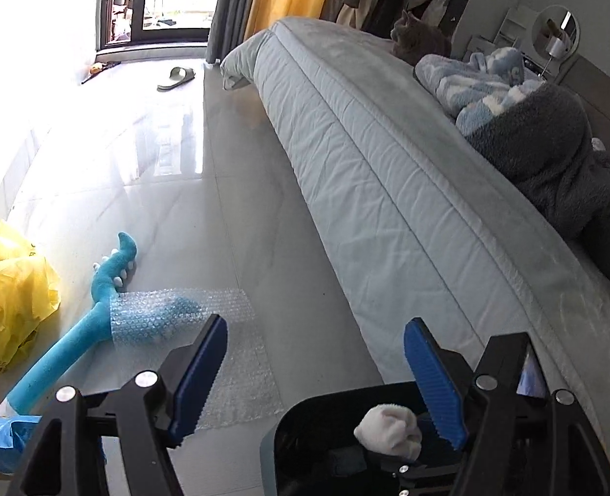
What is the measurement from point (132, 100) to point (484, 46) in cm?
246.6

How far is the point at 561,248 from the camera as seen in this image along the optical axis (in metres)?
0.269

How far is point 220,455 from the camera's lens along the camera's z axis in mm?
423

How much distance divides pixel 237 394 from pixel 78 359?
332 mm

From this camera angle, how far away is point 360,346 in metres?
0.626

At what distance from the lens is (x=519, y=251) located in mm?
257

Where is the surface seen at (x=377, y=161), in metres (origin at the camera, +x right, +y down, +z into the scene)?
(0.101, -0.120, 0.400)

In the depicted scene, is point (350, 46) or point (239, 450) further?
point (350, 46)

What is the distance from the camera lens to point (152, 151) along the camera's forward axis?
862 millimetres

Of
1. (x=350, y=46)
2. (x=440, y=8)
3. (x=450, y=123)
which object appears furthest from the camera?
(x=440, y=8)

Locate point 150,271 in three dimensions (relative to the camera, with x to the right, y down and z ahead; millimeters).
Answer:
(-346, 53, 612)

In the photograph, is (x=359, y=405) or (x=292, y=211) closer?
(x=359, y=405)

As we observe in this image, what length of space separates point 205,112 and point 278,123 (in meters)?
0.561

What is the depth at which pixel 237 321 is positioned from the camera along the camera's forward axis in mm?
585

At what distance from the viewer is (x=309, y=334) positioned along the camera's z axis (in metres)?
0.619

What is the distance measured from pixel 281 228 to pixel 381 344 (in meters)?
0.461

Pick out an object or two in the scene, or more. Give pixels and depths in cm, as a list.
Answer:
- bed [415,192]: 34.6 cm
- sock [388,430]: 20.5 cm
- blue plush toy [73,344]: 41.5 cm
- bin [312,422]: 26.6 cm
- slipper [176,78]: 120.2 cm
- grey cat [420,41]: 63.7 cm

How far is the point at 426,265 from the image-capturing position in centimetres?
32.1
